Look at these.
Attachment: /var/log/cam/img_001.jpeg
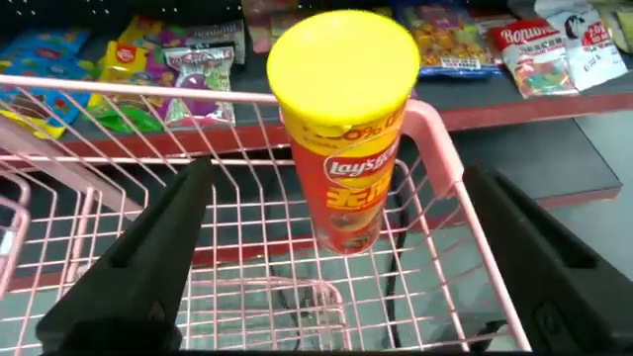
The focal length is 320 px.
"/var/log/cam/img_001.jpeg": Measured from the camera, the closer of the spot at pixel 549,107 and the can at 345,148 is the can at 345,148.
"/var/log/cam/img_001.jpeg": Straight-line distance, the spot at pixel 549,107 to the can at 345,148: 64.5 centimeters.
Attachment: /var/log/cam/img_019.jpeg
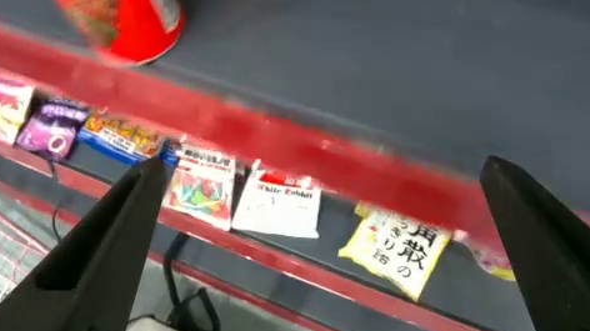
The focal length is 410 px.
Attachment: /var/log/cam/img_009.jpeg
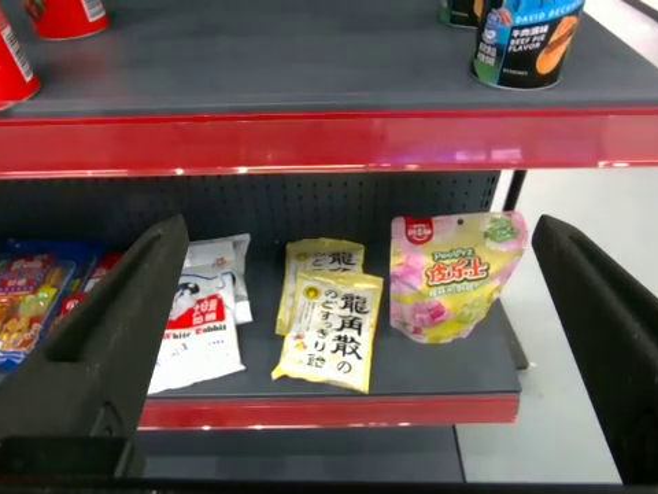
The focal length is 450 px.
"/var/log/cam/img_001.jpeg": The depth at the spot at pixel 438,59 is 58.3 centimeters.
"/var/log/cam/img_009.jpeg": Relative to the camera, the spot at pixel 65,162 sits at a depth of 31.3 centimeters.
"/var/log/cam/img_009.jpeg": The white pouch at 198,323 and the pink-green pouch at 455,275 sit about 36.4 centimeters from each other.
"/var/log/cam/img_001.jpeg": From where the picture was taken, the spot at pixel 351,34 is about 15.8 centimeters away.
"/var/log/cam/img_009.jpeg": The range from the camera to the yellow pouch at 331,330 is 65.1 centimeters.
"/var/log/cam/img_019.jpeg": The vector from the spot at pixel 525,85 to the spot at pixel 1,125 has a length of 87.4 centimeters.
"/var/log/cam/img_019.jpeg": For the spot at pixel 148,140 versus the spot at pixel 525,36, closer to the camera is the spot at pixel 525,36.
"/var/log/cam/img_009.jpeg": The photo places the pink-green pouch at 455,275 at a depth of 58.6 centimeters.
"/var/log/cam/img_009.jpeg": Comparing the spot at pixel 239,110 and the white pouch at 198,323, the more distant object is the white pouch at 198,323.
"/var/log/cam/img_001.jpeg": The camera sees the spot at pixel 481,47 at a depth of 60.8 centimeters.
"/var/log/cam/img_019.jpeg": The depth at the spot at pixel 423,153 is 23.5 centimeters.
